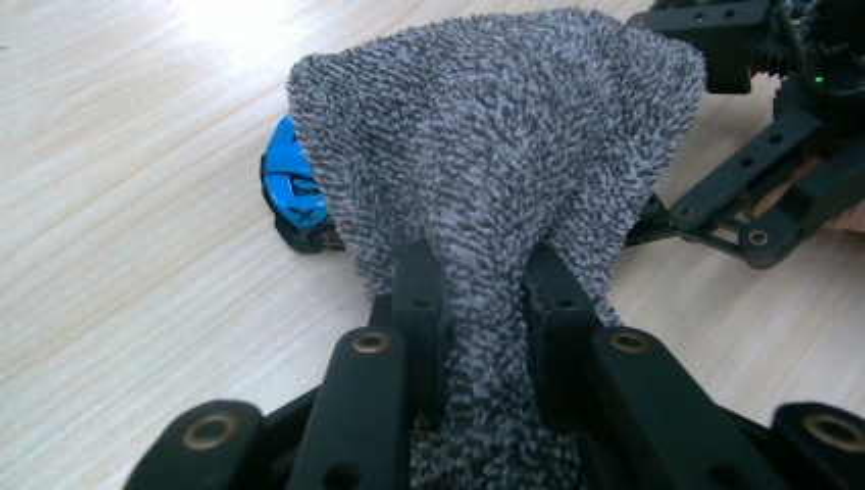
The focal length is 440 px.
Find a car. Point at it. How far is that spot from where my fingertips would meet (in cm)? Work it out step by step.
Where the fingertips would meet: pixel (470, 274), depth ≈ 11.4 cm
Car: pixel (294, 192), depth ≈ 17.1 cm
Forward = object depth - fingertip depth = 17.1 - 11.4 = 5.7 cm
Right of the fingertips ≈ -6.3 cm
Down from the fingertips ≈ -2.8 cm
Distance = √(forward² + right² + down²) = √(5.7² + (-6.3)² + (-2.8)²) = 8.9 cm
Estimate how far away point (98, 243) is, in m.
0.175
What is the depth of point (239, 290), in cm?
17.3
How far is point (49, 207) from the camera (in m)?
0.179
